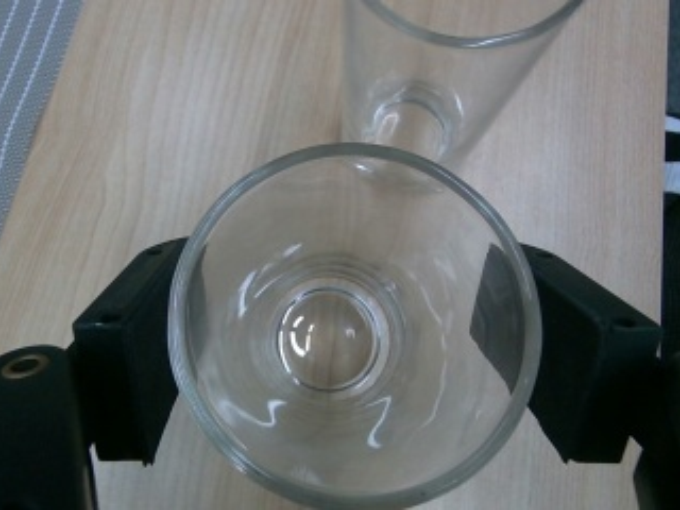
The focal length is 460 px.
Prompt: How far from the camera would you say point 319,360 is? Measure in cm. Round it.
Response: 18 centimetres

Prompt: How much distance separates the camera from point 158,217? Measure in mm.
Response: 211 millimetres

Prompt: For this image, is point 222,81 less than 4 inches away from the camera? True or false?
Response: false

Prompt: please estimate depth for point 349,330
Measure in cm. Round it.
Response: 18 centimetres

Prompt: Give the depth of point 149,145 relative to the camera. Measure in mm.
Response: 220 millimetres

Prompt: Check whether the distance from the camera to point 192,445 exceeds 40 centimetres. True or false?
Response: false

